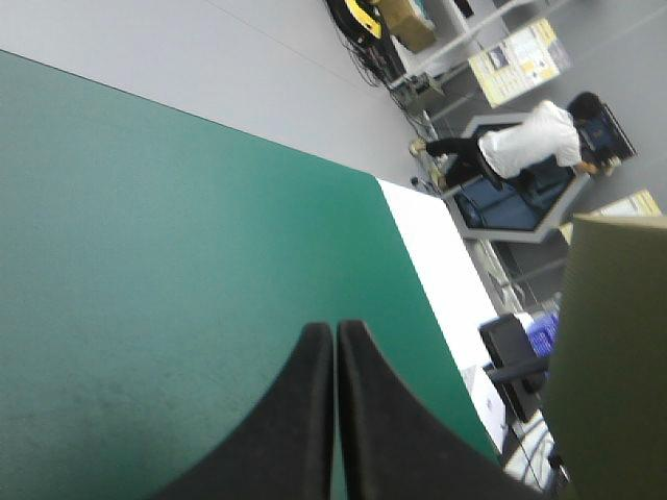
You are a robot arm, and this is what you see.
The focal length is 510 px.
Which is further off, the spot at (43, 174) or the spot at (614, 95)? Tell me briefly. The spot at (614, 95).
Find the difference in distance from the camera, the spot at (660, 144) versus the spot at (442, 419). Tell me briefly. 2.8 meters behind.
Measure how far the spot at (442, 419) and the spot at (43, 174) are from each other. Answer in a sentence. That's roughly 0.6 meters.
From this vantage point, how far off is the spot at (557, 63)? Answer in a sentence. The depth is 3.6 meters.
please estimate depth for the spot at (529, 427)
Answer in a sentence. It's about 1.3 meters away.
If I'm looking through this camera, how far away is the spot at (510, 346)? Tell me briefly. 1.4 meters from the camera.
